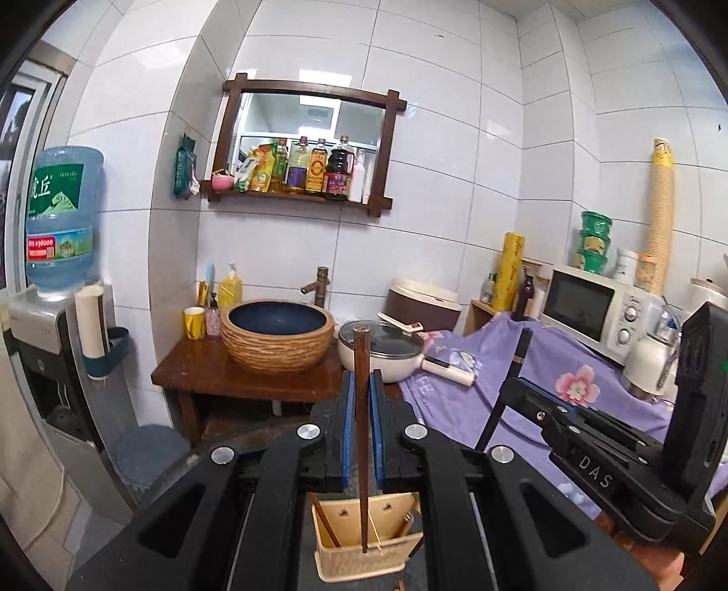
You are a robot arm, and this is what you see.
**Question:** What distance is the surface at column 417, row 239 from the camera at?
[A] 1187 mm [B] 2042 mm
**Answer:** [A] 1187 mm

**Question:** How far do you reckon the surface at column 452, row 177 is from the surface at column 512, row 216?
[A] 398 mm [B] 228 mm
**Answer:** [A] 398 mm

**Question:** How far is the surface at column 443, row 315 located from the surface at column 417, row 239?
[A] 700 mm [B] 365 mm
**Answer:** [B] 365 mm

**Question:** Is the surface at column 452, row 177 farther from the camera than the surface at column 291, row 455, or is it the other way around?
[A] the surface at column 452, row 177 [B] the surface at column 291, row 455
**Answer:** [A] the surface at column 452, row 177

**Question:** If I'm looking through this camera, how far away is the surface at column 576, row 173?
[A] 1272 mm [B] 844 mm
**Answer:** [B] 844 mm

